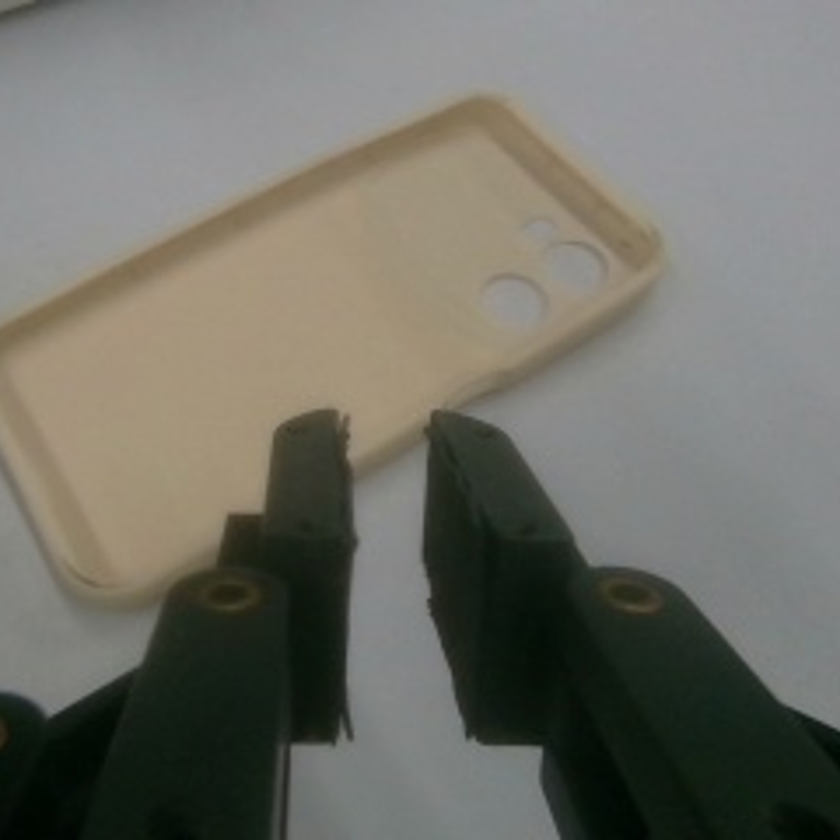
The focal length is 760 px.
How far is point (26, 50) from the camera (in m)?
0.243
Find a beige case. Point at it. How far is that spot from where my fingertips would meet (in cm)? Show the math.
Where the fingertips would meet: at (373, 477), depth ≈ 11.2 cm
Beige case: at (414, 271), depth ≈ 20.1 cm
Ahead = object depth - fingertip depth = 20.1 - 11.2 = 8.9 cm
Right of the fingertips ≈ 1.8 cm
Down from the fingertips ≈ -4.8 cm
Distance = sqrt(ahead^2 + right^2 + down^2) = sqrt(8.9^2 + 1.8^2 + (-4.8)^2) = 10.3 cm
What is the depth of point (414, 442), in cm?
18.0
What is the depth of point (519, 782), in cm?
14.8
